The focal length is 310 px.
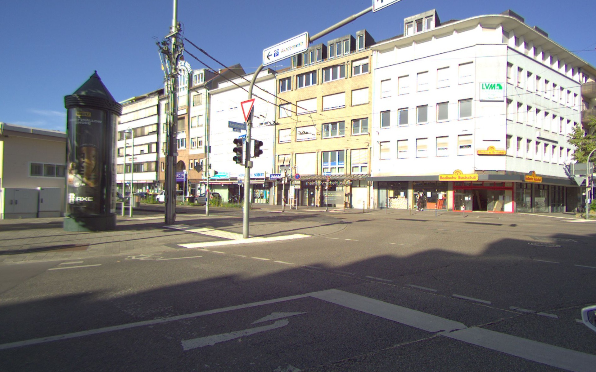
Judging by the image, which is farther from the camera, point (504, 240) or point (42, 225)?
point (42, 225)

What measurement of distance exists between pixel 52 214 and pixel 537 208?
3842 centimetres

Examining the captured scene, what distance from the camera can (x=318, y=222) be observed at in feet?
44.6

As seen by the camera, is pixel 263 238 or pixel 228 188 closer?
pixel 263 238

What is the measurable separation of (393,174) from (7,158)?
87.2 feet

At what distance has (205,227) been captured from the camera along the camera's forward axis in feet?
36.8

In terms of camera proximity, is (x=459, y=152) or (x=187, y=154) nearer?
(x=459, y=152)

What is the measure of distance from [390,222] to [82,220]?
12.0 m

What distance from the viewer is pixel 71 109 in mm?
10230

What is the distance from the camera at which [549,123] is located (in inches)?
1261

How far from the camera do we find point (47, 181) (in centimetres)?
1472

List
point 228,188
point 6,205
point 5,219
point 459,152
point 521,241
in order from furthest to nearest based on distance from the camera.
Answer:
point 228,188 → point 459,152 → point 6,205 → point 5,219 → point 521,241

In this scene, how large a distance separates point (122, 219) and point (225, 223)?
4388mm

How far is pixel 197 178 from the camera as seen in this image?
159 ft

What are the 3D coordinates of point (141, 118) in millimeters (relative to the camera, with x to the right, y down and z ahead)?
(-30233, -12710, 58043)

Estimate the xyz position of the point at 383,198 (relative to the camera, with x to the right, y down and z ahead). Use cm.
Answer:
(850, 101, 3105)

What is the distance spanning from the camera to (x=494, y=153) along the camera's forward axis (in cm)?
2642

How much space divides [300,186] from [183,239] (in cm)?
2923

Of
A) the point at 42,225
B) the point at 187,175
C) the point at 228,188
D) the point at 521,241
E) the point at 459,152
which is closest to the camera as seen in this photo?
the point at 521,241

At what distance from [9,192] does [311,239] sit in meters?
13.7

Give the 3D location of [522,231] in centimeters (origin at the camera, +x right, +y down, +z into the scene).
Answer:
(854, 159, 1172)

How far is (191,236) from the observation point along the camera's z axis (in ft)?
30.5

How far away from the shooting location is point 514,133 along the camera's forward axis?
27747 mm
